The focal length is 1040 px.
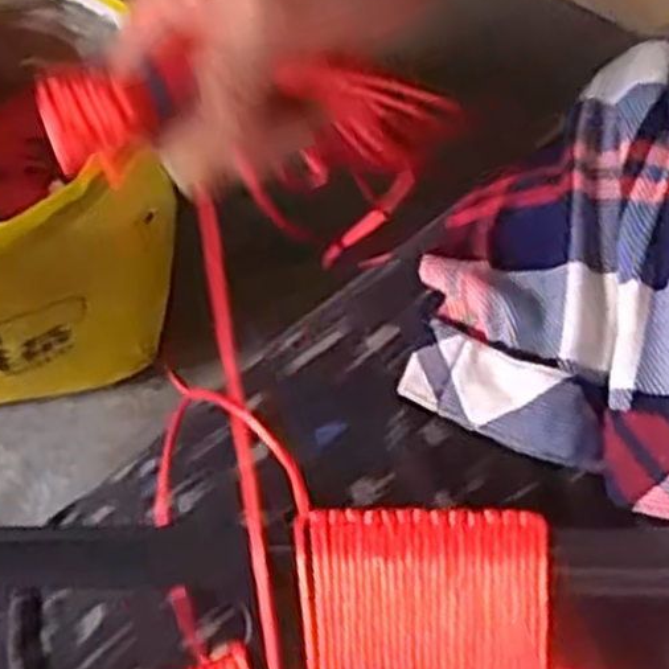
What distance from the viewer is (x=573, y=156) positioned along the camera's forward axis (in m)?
0.362

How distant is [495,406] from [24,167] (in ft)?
1.577

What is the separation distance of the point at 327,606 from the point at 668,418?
0.355 ft

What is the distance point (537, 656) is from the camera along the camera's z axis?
0.927 ft

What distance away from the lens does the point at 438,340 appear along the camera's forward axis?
0.350 metres

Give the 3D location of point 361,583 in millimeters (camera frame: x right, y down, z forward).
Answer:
(6, 66, 284)

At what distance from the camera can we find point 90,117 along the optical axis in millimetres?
301

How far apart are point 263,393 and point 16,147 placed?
41.2 centimetres

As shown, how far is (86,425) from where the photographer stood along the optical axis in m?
0.714

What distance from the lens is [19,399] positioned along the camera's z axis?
2.339 ft

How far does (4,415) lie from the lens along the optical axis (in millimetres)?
737

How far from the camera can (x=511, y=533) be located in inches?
11.26

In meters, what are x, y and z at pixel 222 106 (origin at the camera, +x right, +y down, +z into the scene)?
(-0.035, -0.070, 0.314)

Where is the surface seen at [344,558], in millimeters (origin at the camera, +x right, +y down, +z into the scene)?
(2, 60, 286)

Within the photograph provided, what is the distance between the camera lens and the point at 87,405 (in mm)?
724

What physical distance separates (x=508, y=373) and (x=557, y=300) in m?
0.029
